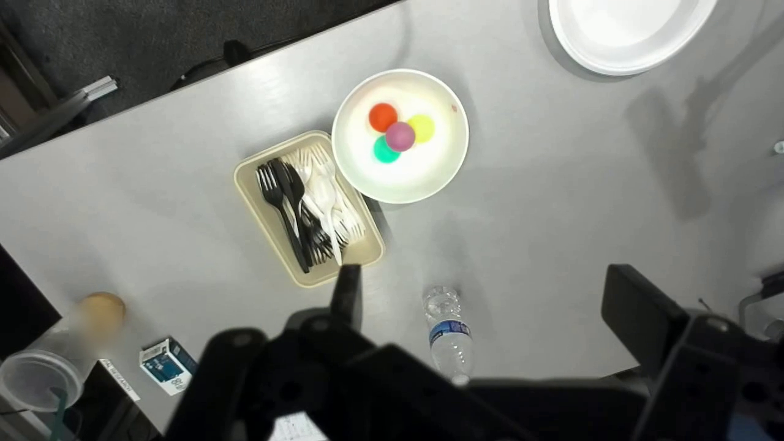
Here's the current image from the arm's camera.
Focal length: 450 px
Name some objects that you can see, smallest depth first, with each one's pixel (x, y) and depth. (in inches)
- colored ball: [400, 136], 23.7 in
- clear plastic cup: [35, 378], 23.7 in
- white plate: [608, 37], 23.9 in
- colored ball: [381, 116], 24.1 in
- colored ball: [423, 127], 24.5 in
- colored ball: [383, 152], 24.9 in
- white bowl: [420, 172], 25.4 in
- black plastic fork: [272, 192], 25.5 in
- clear plastic water bottle: [451, 342], 25.8 in
- beige plastic tray: [370, 249], 27.8 in
- small blue white box: [166, 362], 30.4 in

